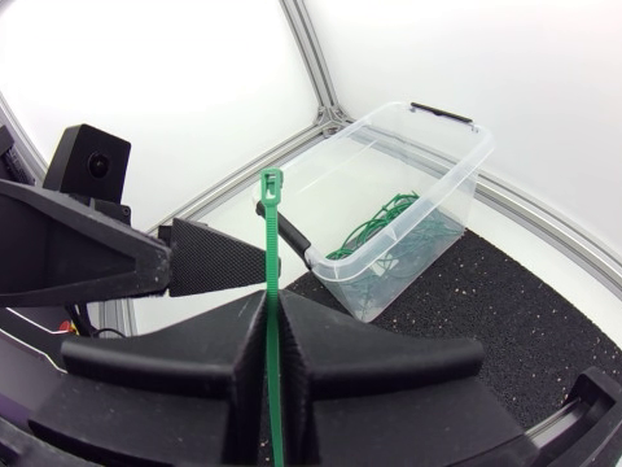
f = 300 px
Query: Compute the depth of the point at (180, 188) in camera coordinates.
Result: 68.3 centimeters.
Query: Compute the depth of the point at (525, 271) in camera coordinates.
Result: 35.1 centimeters.
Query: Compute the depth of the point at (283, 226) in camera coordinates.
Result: 29.7 centimeters.
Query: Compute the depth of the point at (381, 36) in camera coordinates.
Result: 47.6 centimeters.
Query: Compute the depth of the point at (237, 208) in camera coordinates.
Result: 69.6 centimeters.
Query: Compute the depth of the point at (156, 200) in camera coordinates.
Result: 66.1 centimeters.
